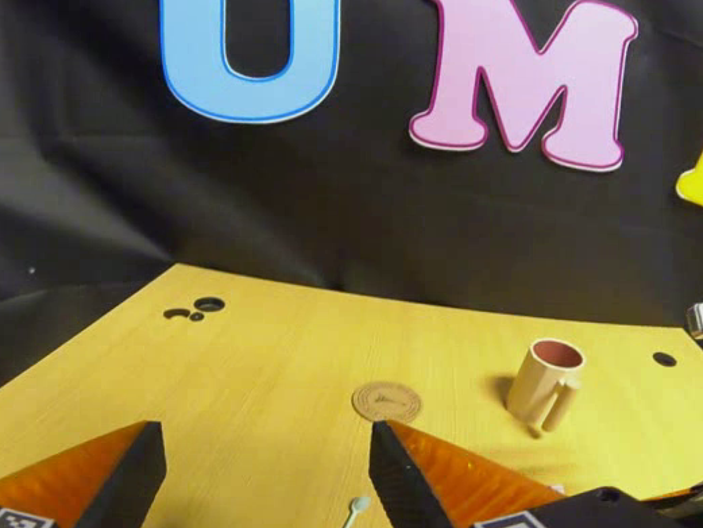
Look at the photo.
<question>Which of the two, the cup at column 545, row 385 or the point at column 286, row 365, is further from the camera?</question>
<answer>The point at column 286, row 365 is farther.</answer>
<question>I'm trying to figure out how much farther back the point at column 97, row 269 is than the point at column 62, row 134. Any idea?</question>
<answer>About 4.5 inches.</answer>
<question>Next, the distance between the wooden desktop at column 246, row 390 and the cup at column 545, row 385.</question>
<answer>Estimated: 14.9 inches.</answer>
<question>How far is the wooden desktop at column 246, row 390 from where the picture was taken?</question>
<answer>Maybe 20.3 inches.</answer>
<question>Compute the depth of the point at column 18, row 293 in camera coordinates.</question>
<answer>I'd estimate 25.0 inches.</answer>
